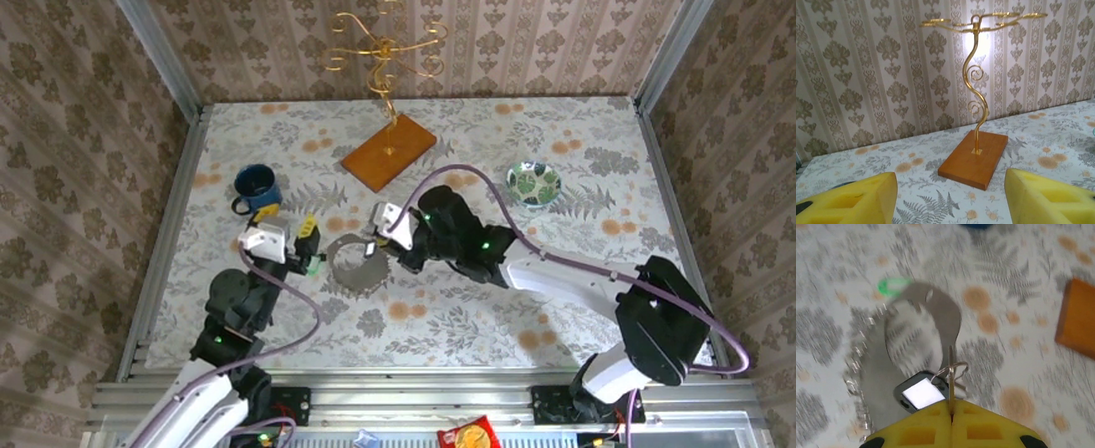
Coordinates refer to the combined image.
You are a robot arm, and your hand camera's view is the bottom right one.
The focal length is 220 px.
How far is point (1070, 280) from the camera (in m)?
0.34
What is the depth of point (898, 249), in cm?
32.1
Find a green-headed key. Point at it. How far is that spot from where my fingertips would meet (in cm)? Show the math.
Where the fingertips would meet: pixel (951, 411), depth ≈ 9.3 cm
Green-headed key: pixel (894, 286), depth ≈ 28.9 cm
Forward = object depth − fingertip depth = 28.9 − 9.3 = 19.6 cm
Right of the fingertips ≈ -7.3 cm
Down from the fingertips ≈ -9.2 cm
Total distance = √(forward² + right² + down²) = √(19.6² + (-7.3)² + (-9.2)²) = 22.8 cm
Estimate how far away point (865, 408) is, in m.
0.22
